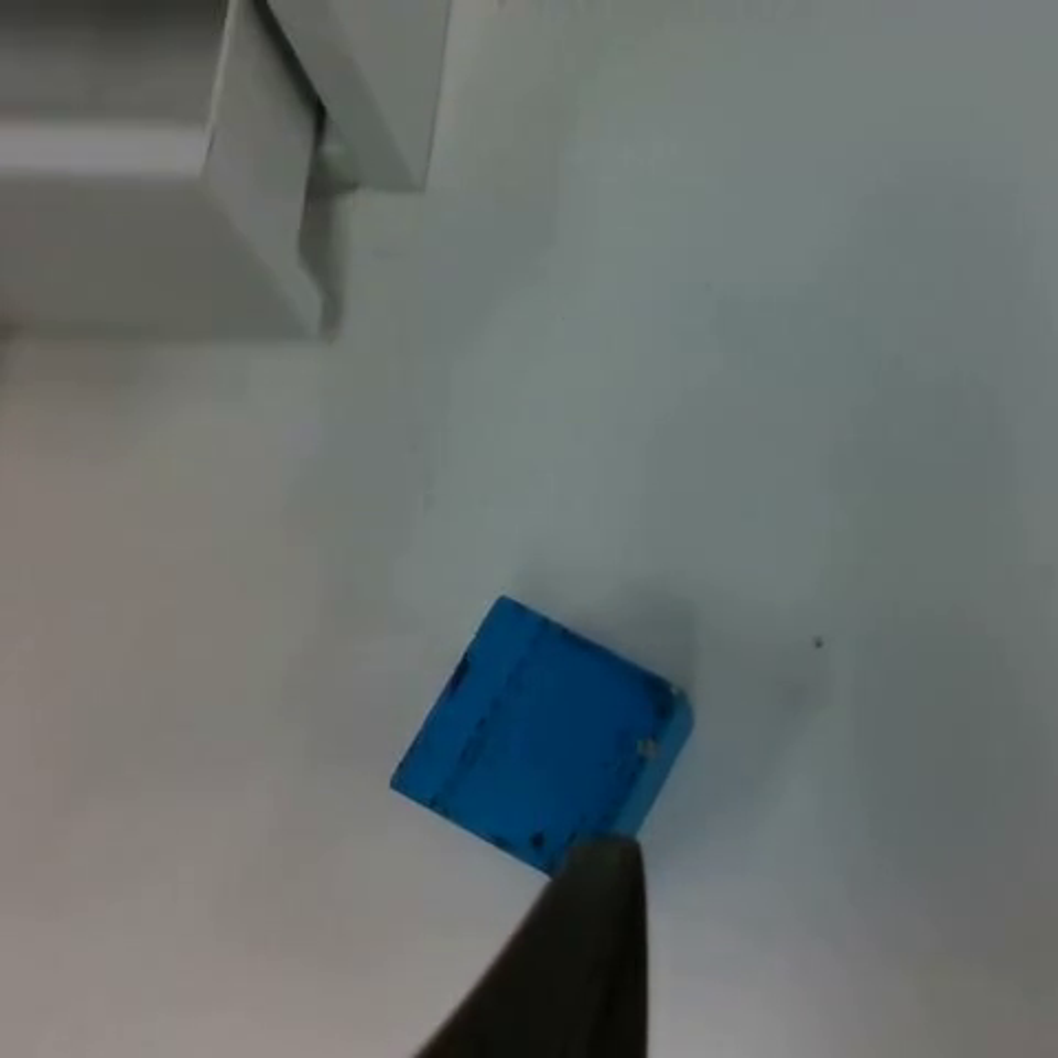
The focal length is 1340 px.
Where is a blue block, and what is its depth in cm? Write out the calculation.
Position in the image: (552, 739)
Endpoints: (494, 842), (600, 649)
Span in the image = sqrt((600 - 494)^2 + (842 - 649)^2) = 220 px
Actual span: about 4.7 cm
Depth = focal length * actual span / span in the image = 1340 * 4.7 / 220 = 28.6 cm
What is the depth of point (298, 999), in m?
0.330
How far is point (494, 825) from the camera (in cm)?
28.9
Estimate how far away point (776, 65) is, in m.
0.392
